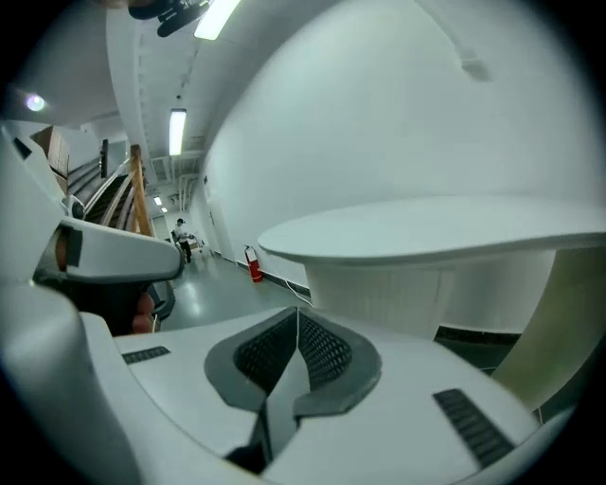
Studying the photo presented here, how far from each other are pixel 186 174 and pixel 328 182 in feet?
13.32

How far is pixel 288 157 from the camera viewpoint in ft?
3.05

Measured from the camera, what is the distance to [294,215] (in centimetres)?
105.9

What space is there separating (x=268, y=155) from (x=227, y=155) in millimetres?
962

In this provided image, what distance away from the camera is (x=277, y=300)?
1.34 metres

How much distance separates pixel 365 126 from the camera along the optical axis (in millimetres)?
539

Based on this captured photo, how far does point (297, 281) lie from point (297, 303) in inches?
7.86

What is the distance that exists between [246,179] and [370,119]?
50.70 inches

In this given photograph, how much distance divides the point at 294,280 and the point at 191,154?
3.19 metres

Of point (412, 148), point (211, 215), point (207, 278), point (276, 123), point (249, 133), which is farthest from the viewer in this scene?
point (211, 215)

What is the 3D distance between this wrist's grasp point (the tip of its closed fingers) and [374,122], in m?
0.78

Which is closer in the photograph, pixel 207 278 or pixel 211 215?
pixel 207 278

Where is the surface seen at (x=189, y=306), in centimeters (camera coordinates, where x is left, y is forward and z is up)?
(142.7, 143.5, -85.1)

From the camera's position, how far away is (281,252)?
0.14 m

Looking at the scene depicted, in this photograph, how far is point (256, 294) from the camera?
59.90 inches

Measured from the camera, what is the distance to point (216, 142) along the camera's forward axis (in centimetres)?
178.5

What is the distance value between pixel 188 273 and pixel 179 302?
1.41m

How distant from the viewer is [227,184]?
1.81m

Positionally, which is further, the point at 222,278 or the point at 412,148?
the point at 222,278

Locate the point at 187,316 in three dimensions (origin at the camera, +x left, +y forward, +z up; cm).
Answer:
(129.1, 123.6, -87.4)

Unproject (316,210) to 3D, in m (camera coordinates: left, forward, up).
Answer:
(-0.089, 0.901, 0.182)

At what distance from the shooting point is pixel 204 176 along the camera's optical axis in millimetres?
2658

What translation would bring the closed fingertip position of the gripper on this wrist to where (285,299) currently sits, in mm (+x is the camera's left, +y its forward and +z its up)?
(162, 1222, -538)

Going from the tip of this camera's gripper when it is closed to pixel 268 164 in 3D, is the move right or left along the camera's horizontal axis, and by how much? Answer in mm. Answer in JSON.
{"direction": "left", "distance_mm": 280}

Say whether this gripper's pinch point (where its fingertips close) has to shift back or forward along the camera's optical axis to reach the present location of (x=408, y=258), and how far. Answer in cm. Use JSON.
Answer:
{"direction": "back", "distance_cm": 2.2}

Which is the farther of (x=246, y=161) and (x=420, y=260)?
(x=246, y=161)

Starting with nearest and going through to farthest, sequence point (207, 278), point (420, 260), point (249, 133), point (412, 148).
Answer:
point (420, 260) < point (412, 148) < point (249, 133) < point (207, 278)
